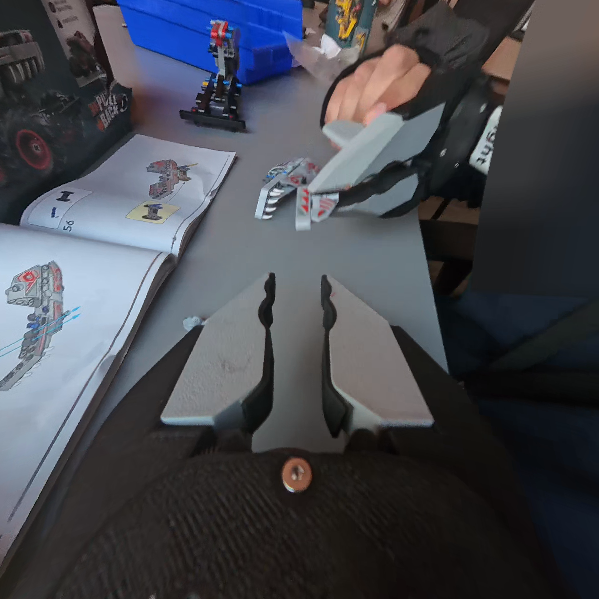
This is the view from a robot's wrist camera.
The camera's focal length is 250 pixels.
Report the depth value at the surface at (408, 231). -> 0.295 metres
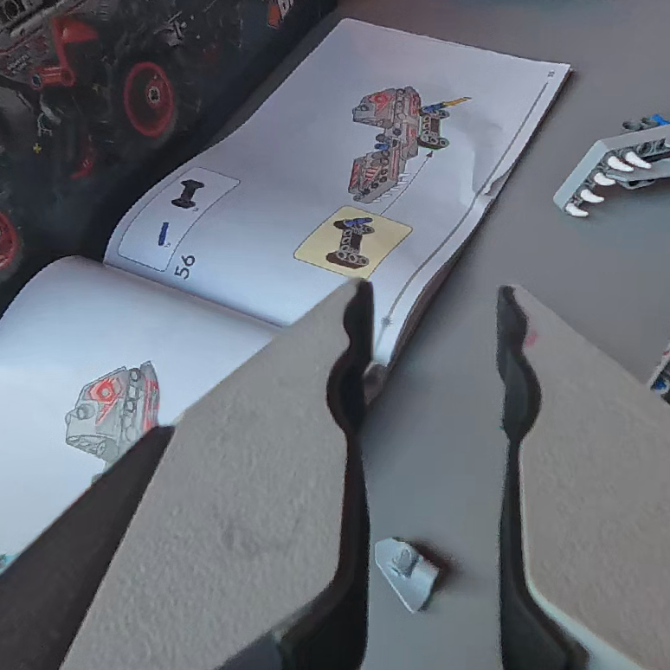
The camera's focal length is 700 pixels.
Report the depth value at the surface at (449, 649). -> 0.189 metres
